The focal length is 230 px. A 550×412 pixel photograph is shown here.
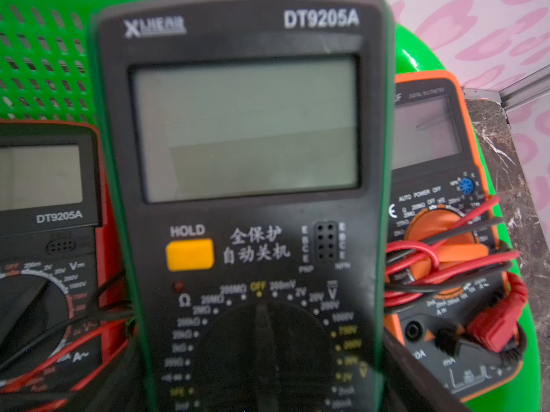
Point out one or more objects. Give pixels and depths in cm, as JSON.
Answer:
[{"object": "red-edged meter", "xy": [14, 214], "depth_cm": 11.4}, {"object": "green-edged multimeter", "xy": [246, 161], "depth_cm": 6.1}]

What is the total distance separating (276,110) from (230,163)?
1.8cm

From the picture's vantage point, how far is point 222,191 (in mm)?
61

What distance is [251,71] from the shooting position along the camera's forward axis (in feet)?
0.194

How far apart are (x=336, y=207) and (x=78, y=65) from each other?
146 mm

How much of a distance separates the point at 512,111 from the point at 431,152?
50.9cm

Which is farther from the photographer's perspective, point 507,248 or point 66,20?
point 507,248

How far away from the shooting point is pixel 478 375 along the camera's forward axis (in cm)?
12.5

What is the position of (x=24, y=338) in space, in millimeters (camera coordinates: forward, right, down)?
(104, -118, 59)

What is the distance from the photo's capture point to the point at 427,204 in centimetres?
12.4

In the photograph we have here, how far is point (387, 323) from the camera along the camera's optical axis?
12.0cm

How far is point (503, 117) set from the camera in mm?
395

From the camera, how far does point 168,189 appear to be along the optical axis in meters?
0.059

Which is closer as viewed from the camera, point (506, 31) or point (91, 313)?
point (91, 313)

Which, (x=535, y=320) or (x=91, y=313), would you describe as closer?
(x=91, y=313)

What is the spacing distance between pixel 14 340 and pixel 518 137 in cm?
70.2

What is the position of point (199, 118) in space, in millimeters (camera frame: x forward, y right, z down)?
(59, -20, -21)

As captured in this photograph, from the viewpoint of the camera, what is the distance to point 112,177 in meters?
0.057
